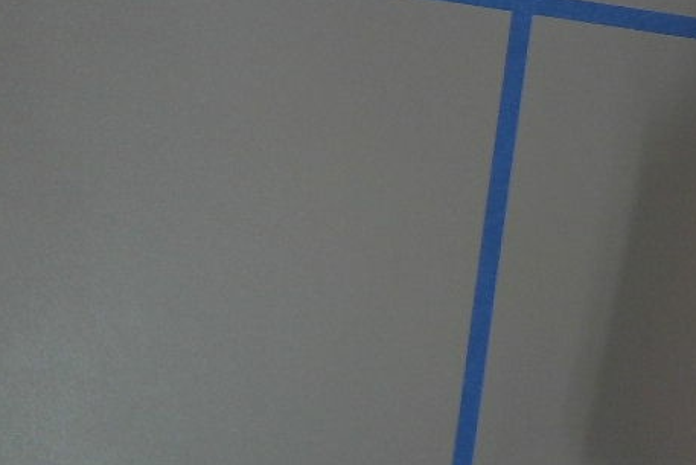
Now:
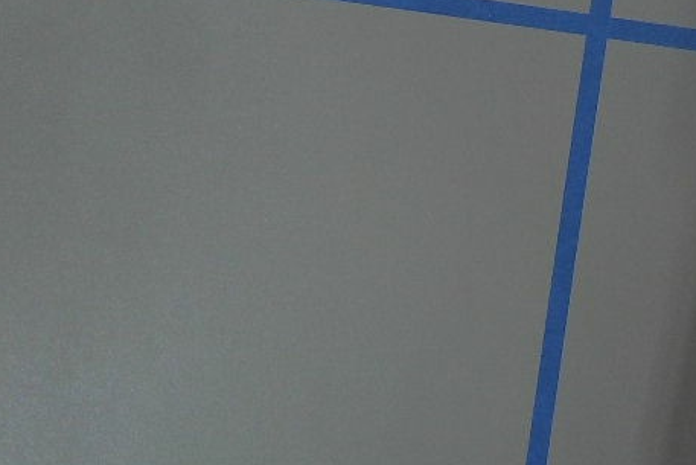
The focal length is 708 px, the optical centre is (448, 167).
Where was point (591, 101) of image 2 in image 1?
[517, 76]
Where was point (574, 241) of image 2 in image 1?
[501, 214]
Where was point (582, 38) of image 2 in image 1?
[508, 14]
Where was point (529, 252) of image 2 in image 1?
[456, 225]
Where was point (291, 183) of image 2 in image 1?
[219, 157]
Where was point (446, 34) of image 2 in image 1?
[374, 9]
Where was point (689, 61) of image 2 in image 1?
[613, 38]
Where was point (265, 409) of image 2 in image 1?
[195, 381]
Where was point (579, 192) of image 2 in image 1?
[505, 166]
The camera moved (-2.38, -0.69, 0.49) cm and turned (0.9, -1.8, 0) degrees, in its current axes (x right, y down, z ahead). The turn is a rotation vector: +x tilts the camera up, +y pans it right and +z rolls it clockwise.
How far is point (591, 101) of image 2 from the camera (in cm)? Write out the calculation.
In image 1: (517, 76)
Lens distortion: small
Without the rotation = (517, 76) rotated by (-0.9, 1.8, 0) degrees = (539, 87)
Shift in x = 539 - 591 = -52 px
Pixels from centre = 539 - 448 = 91 px
Depth = (focal length × move right - pixels from centre × move ahead) / shift = (708 × (-2.38) - 91 × 0.49) / (-52) = (-1685.04 - 44.59) / (-52) = -1729.63 / (-52) = 33.3 cm
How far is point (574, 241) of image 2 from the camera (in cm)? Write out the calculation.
In image 1: (501, 214)
Lens distortion: small
Without the rotation = (501, 214) rotated by (-0.9, 1.8, 0) degrees = (524, 225)
Shift in x = 524 - 574 = -50 px
Pixels from centre = 524 - 448 = 76 px
Depth = (focal length × move right - pixels from centre × move ahead) / shift = (708 × (-2.38) - 76 × 0.49) / (-50) = (-1685.04 - 37.24) / (-50) = -1722.28 / (-50) = 34.4 cm
